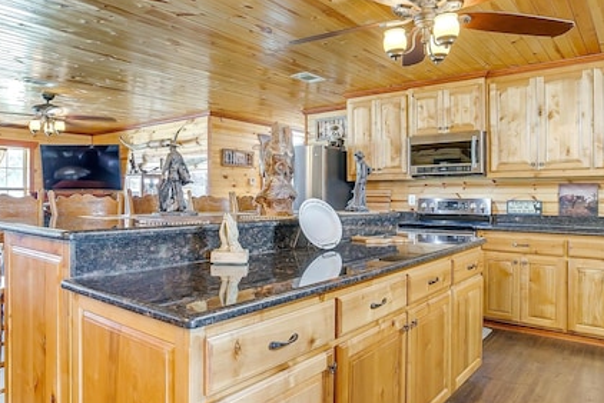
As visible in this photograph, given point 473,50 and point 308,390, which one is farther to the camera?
point 473,50

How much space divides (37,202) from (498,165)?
3.90 metres

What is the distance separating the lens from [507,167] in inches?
173

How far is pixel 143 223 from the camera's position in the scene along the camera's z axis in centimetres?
181

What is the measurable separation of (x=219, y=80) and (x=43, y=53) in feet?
5.55

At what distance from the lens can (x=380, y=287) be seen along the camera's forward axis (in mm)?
1789

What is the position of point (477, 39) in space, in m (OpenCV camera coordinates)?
(1.32, -1.23, 3.58)

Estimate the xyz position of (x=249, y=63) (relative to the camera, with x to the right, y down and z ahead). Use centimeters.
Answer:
(-49, -127, 416)

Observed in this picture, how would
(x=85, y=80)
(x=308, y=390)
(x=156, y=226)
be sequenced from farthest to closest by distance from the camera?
(x=85, y=80) → (x=156, y=226) → (x=308, y=390)

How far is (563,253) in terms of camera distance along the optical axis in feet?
12.8

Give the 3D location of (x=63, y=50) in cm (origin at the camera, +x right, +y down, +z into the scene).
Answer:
(-199, -126, 364)

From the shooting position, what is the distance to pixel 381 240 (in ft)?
8.67

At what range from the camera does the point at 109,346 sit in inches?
49.9

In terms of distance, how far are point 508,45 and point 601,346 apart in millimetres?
2484

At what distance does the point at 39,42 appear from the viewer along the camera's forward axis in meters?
3.41

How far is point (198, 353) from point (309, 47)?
10.3 feet

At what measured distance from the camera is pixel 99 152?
7.56 metres

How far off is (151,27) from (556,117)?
3487 mm

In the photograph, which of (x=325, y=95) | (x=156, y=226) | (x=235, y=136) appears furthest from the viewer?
(x=235, y=136)

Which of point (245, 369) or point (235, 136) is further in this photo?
point (235, 136)

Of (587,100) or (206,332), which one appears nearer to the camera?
(206,332)

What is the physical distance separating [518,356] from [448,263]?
5.13 feet

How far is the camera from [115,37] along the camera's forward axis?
3.39 m
